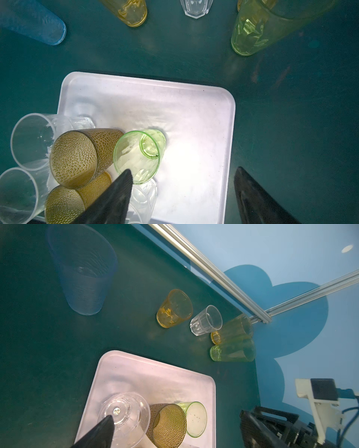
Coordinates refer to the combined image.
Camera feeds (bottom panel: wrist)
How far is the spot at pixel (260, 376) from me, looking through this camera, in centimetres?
Looks like 71.4 cm.
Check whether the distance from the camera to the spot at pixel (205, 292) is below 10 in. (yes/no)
No.
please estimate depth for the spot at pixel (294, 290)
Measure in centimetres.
The camera is 63.7 cm from the spot at pixel (294, 290).
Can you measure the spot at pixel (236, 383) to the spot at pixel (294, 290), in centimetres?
About 54.1 cm, straight-line.
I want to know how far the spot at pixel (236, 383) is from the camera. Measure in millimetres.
It's roughly 561 mm from the lens.
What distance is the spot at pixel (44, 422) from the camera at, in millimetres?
The depth is 209 mm.
